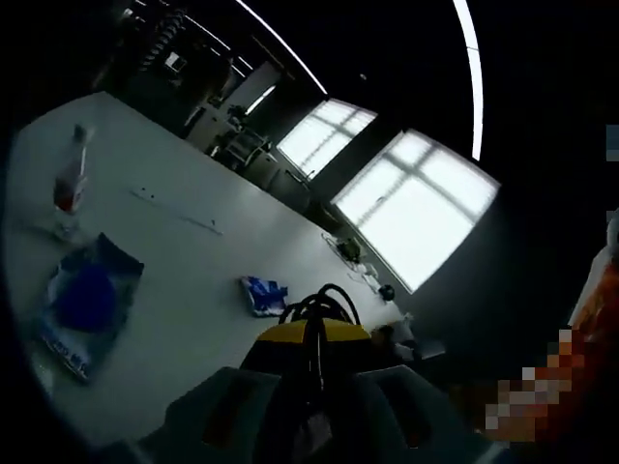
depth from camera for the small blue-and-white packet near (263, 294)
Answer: 0.43 m
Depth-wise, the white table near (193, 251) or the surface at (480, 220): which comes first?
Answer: The white table near (193, 251)
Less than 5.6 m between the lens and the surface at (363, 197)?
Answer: Yes
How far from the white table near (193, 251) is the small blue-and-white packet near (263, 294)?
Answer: 0.18 m
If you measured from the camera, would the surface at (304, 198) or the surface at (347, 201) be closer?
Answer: The surface at (304, 198)
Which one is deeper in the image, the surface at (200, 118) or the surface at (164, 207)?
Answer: The surface at (200, 118)
